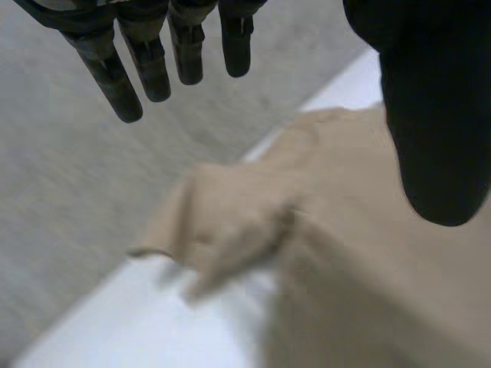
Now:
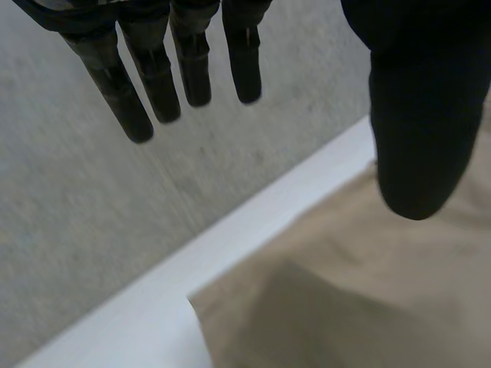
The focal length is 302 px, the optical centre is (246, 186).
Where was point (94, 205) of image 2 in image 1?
[126, 163]
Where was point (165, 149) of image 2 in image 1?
[179, 106]
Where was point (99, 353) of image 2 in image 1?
[153, 277]
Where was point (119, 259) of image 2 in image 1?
[154, 207]
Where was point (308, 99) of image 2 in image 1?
[309, 37]
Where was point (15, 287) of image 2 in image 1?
[77, 236]
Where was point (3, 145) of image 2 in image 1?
[42, 120]
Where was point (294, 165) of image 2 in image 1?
[301, 106]
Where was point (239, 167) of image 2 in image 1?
[248, 114]
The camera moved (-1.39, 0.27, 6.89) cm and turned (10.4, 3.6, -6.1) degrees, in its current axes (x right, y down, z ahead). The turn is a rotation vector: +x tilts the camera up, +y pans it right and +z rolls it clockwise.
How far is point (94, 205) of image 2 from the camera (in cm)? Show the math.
Match in image 1: (126, 163)
Lens distortion: small
Corrected for the turn = (126, 163) rotated by (-10.4, -3.6, 6.1) degrees = (104, 204)
Shift in x = 104 - 94 = 10 px
Pixels from centre = 104 - 246 = -142 px
Depth = (focal length * move right - pixels from centre * move ahead) / shift = (302 * (-1.39) - (-142) * 6.89) / 10 = (-419.78 - (-978.38)) / 10 = 558.6 / 10 = 55.9 cm
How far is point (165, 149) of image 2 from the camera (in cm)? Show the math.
Match in image 1: (179, 106)
Lens distortion: small
Corrected for the turn = (179, 106) rotated by (-10.4, -3.6, 6.1) degrees = (167, 154)
Shift in y = 154 - 149 = 5 px, too small to triangulate
Depth: about 60.7 cm
